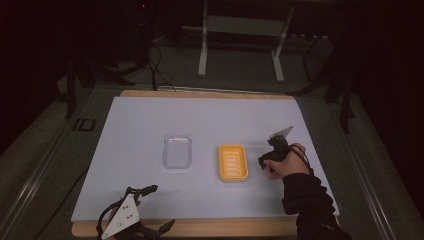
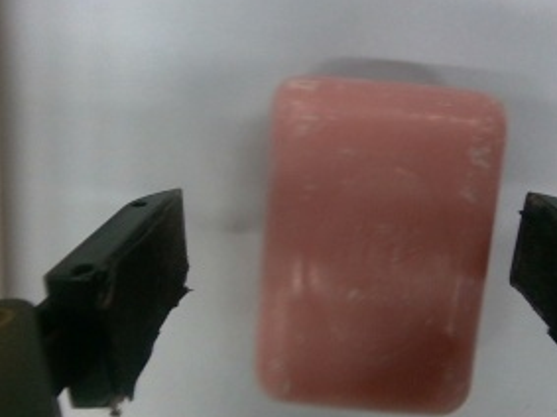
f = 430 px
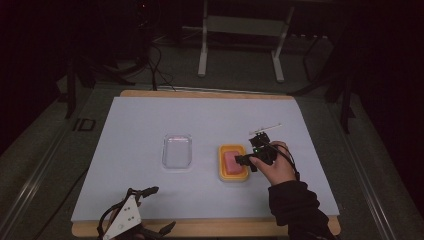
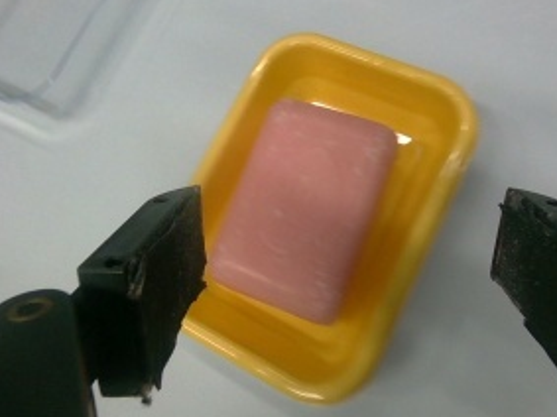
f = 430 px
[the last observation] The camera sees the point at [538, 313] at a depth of 8.2 cm.
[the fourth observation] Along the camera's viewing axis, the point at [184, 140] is 21.8 cm out.
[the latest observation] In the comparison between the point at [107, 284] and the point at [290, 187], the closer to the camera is the point at [107, 284].
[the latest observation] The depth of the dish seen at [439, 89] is 15.6 cm.
